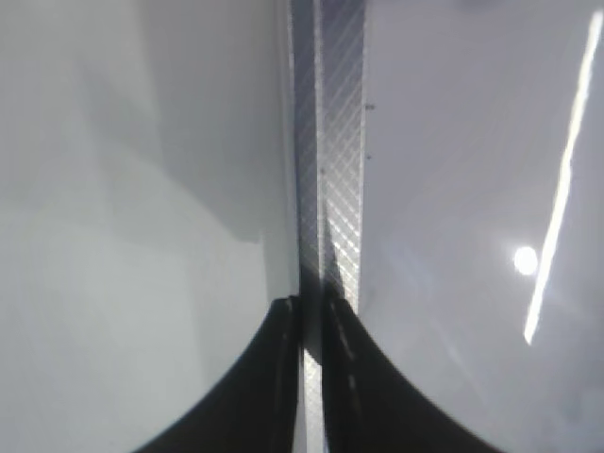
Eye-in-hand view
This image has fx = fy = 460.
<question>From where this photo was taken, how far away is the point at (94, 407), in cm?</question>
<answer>approximately 19.4 centimetres</answer>
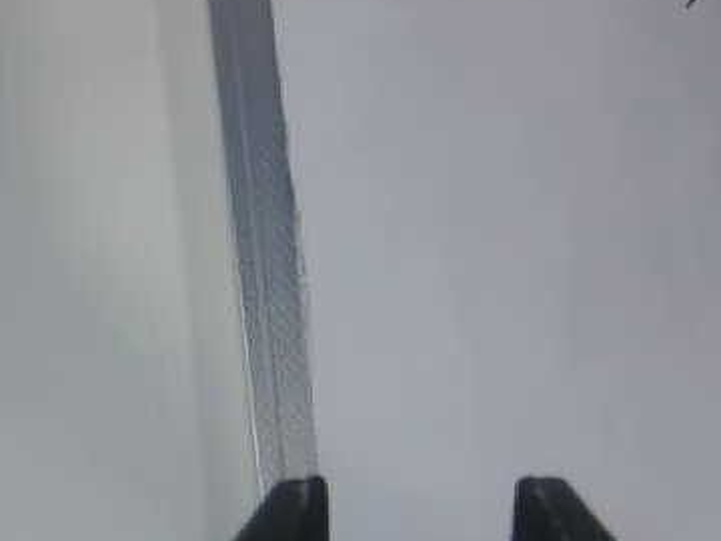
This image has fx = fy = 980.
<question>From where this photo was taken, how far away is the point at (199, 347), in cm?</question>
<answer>approximately 32.2 centimetres</answer>
